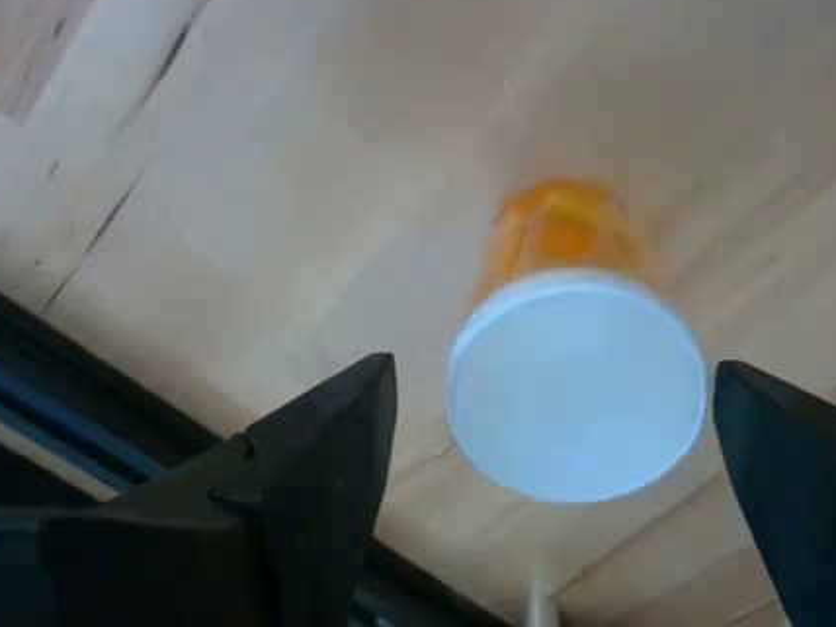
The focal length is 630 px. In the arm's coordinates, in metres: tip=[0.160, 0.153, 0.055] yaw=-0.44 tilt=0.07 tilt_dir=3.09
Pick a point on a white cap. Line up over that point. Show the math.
White cap: at (575, 383)
Where the gripper would land: (567, 391)
Error right in the image ≈ 0.001 m
Error up in the image ≈ 0.004 m
Image right, in the arm's axes = (cos(yaw), sin(yaw)) = (cos(-0.44), sin(-0.44)) = (0.905, -0.426)
Image up, in the arm's axes = (-sin(yaw), cos(yaw)) = (0.426, 0.905)
Move = error right × image right + error up × image up = 0.001 × (0.905, -0.426) + 0.004 × (0.426, 0.905) = (0.003, 0.003) m
Target = tip + move = (0.160, 0.153) + (0.003, 0.003) = (0.163, 0.156) m
Distance to move = √(0.003² + 0.003²) = 0.004 m
Lined up already (within 0.02 m)? 0.004 < 0.02, so yes
